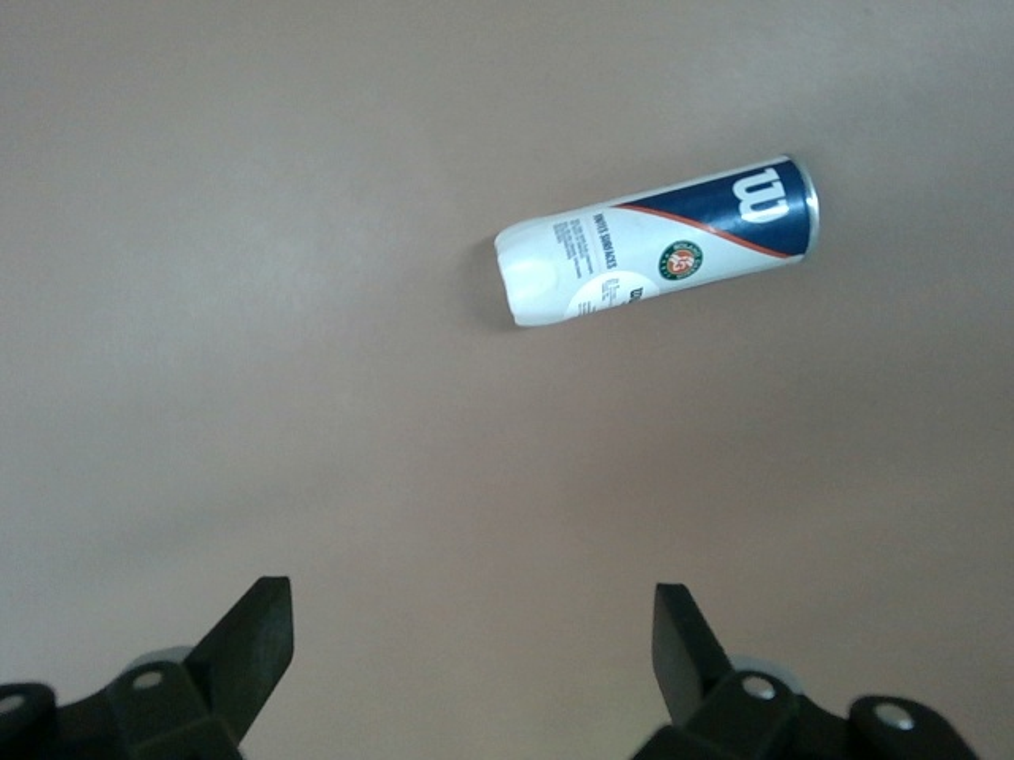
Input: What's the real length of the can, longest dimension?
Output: 211mm
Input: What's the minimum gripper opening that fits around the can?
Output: 68mm
